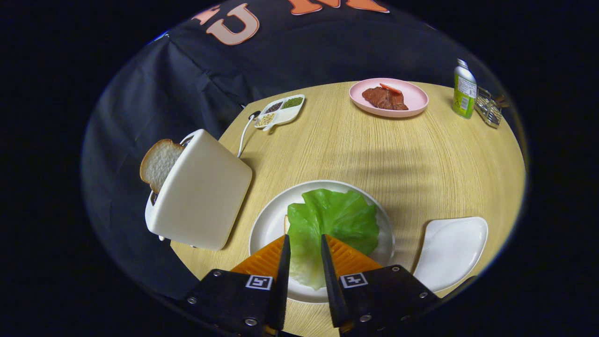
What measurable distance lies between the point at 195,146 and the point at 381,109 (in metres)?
0.348

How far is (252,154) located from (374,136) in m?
0.302

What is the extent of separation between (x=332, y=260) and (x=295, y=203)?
0.134 meters

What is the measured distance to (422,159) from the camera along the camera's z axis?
0.657 ft

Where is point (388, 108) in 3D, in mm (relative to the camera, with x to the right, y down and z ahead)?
(175, -158, 257)

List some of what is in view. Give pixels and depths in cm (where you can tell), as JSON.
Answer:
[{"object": "leafy greens", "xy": [335, 217], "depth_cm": 19.1}, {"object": "white plate", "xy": [266, 225], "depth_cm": 23.1}, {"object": "white tray", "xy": [451, 250]}, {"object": "toaster", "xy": [201, 192], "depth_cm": 20.8}, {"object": "wooden table", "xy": [356, 150], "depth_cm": 26.9}]

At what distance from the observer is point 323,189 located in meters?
0.226

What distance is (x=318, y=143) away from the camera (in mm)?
316

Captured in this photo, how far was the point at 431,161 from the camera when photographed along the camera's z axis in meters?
0.190

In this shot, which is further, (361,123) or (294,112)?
(294,112)

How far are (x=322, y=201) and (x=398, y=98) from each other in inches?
12.76

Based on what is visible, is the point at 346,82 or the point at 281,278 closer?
the point at 281,278

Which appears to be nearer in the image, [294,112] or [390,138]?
[390,138]

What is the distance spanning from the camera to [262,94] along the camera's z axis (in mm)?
767

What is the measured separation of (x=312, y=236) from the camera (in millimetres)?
180

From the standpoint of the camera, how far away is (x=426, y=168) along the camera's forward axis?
0.190 meters

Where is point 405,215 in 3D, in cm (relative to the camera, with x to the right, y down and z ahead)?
(14.0, 6.4, 17.3)

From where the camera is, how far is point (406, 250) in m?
0.145
